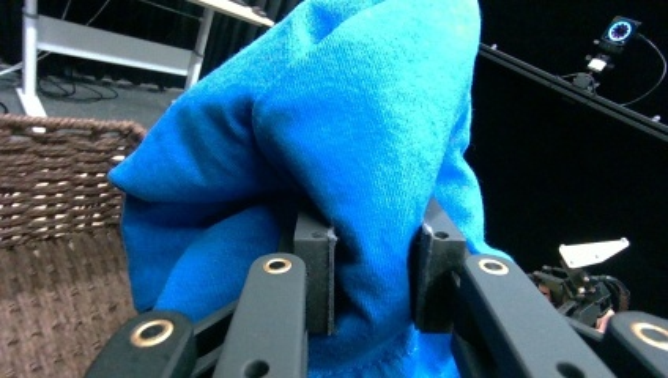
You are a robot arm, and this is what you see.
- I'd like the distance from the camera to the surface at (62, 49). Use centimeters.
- 159.5 cm
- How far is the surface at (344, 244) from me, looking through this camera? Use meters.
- 0.079 m
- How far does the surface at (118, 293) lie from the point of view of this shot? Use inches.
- 11.1 in
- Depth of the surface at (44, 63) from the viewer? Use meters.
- 1.814 m
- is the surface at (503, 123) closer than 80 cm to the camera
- no
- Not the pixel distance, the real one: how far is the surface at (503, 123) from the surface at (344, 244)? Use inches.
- 55.4 in
